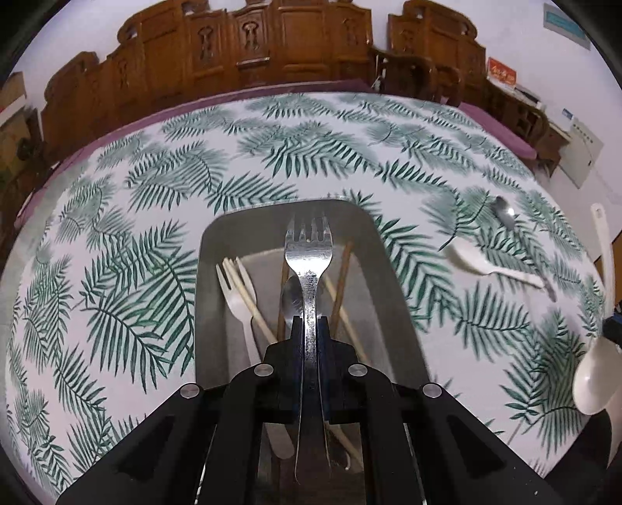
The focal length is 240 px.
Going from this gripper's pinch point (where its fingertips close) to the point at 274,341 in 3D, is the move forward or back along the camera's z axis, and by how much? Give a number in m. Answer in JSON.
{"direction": "forward", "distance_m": 0.032}

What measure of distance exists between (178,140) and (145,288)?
32.8 cm

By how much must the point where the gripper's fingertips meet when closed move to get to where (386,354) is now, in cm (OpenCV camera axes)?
(5.6, 3.2, 3.2)

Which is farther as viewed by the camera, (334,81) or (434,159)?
(334,81)

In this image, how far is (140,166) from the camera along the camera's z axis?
319 millimetres

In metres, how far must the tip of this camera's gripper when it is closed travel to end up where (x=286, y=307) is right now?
0.053

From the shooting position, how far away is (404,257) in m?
0.212

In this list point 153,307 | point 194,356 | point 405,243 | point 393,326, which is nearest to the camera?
point 194,356

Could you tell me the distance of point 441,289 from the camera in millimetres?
193

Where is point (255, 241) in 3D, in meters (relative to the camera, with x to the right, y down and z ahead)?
(-0.046, -0.019, 0.194)

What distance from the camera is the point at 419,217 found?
0.795 feet

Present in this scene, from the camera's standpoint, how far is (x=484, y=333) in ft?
0.549

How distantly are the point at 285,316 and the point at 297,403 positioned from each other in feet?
0.363

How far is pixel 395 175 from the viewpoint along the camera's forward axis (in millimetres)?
285

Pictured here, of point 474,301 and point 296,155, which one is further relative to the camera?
point 296,155

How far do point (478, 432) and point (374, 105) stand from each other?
587 millimetres

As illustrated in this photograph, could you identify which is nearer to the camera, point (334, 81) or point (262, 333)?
point (262, 333)

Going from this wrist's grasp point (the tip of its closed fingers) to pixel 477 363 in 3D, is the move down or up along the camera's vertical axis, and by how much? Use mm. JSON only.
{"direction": "down", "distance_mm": 49}

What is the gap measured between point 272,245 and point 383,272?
9.8 cm

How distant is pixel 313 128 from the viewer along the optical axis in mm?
358

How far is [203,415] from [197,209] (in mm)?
240

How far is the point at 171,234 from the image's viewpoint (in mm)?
230

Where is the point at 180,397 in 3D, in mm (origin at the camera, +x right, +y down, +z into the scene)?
(-44, 44, 62)

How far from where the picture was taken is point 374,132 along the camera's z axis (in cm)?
35.7

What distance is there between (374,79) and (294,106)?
0.783 meters

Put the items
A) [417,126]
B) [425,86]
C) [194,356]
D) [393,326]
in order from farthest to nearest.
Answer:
[425,86], [417,126], [393,326], [194,356]

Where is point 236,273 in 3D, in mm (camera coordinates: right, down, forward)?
(-55, 7, 174)
